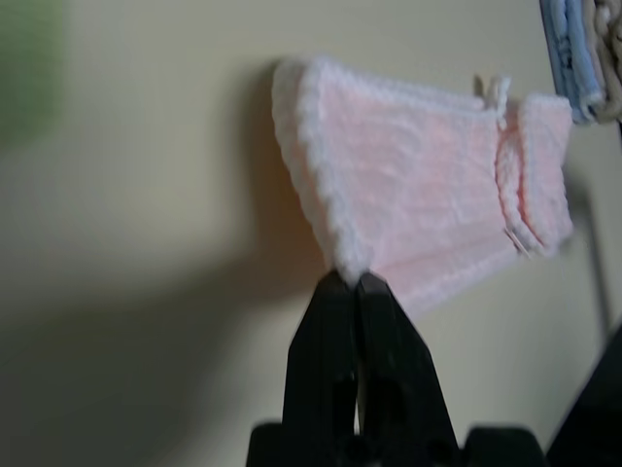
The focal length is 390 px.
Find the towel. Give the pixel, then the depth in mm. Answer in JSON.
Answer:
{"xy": [429, 205], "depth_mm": 198}

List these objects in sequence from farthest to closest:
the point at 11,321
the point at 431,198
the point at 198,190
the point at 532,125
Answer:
the point at 532,125 > the point at 431,198 > the point at 198,190 > the point at 11,321

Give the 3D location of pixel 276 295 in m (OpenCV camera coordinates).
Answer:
(-0.015, 0.025, 0.167)

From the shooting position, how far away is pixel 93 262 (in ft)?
0.406

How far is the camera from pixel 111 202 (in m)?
0.129

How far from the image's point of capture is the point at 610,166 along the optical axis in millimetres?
593

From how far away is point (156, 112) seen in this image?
0.466ft

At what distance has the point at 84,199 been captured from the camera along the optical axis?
124 mm

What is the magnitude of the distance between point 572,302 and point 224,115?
426 mm

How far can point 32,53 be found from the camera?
0.119 metres

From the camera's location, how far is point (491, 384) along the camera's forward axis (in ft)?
0.918

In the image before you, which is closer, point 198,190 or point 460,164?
point 198,190

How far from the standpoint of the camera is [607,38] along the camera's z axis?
0.430 m

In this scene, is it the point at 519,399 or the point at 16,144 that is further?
the point at 519,399

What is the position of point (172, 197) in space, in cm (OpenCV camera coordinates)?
(-5.2, -1.5, 14.2)

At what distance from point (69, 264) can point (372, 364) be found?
100mm

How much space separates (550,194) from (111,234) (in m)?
0.315

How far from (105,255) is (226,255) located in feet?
0.146
